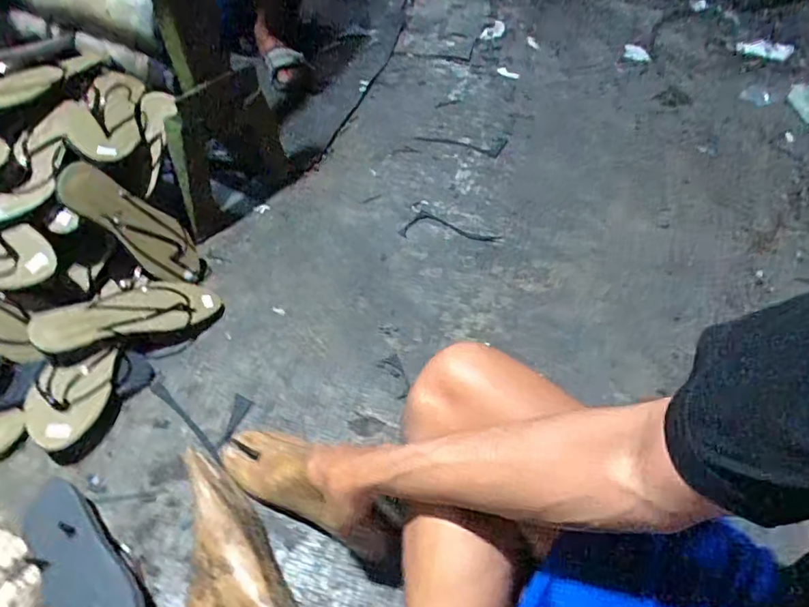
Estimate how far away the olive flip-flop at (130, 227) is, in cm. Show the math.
Edges: (64, 168), (201, 277)
Physical size: about 26.9 cm
Size in the image = sqrt((201 - 64)^2 + (277 - 168)^2) = 175 px
Focal length: about 520 px
Distance = focal length * physical size / size in the image = 520 * 26.9 / 175 = 79.9 cm
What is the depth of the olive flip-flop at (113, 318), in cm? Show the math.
Edges: (28, 337), (221, 299)
Physical size: about 28.8 cm
Size in the image = sqrt((221 - 28)^2 + (337 - 299)^2) = 197 px
Distance = focal length * physical size / size in the image = 520 * 28.8 / 197 = 76.0 cm
